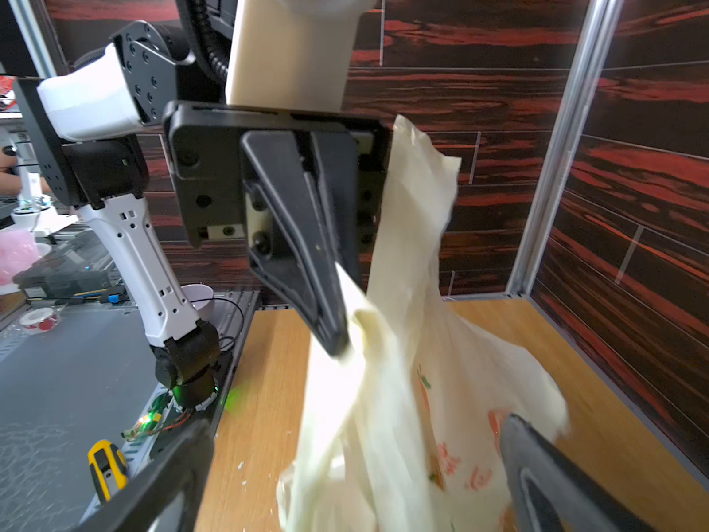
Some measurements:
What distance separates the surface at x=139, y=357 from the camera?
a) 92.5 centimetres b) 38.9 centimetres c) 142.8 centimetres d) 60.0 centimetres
d) 60.0 centimetres
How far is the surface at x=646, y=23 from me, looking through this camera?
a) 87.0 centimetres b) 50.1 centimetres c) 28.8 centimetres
b) 50.1 centimetres
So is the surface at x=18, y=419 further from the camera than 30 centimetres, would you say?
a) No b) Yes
b) Yes
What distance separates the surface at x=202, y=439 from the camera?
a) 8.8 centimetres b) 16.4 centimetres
a) 8.8 centimetres
